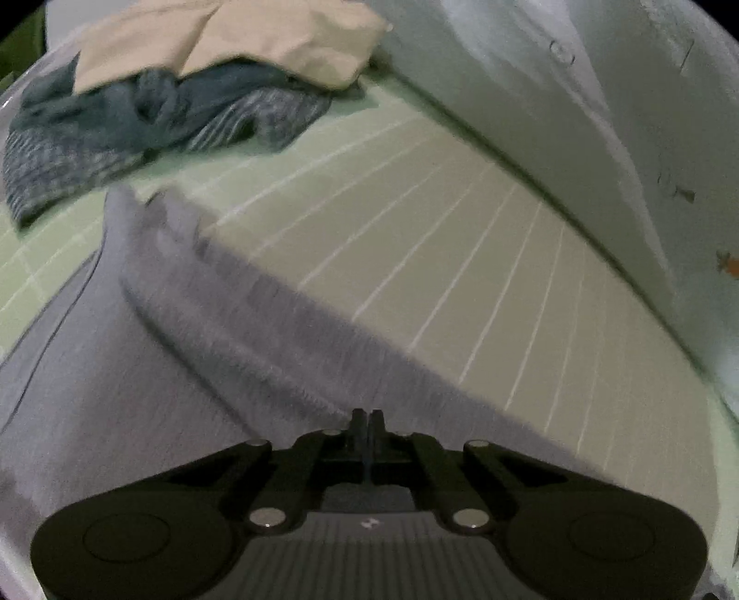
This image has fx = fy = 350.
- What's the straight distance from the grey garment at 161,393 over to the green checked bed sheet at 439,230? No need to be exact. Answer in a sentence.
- I'd say 230 mm.
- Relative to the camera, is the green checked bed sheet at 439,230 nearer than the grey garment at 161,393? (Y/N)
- N
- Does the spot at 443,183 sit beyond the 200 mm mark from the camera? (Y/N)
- Y
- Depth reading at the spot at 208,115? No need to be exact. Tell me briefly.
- Roughly 205 mm.
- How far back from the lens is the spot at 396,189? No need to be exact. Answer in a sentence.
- That's 275 mm.
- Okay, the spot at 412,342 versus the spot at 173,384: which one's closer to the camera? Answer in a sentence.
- The closer one is the spot at 173,384.
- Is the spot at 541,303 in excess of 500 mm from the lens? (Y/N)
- N
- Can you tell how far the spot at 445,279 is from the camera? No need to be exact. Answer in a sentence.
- It's roughly 242 mm from the lens.
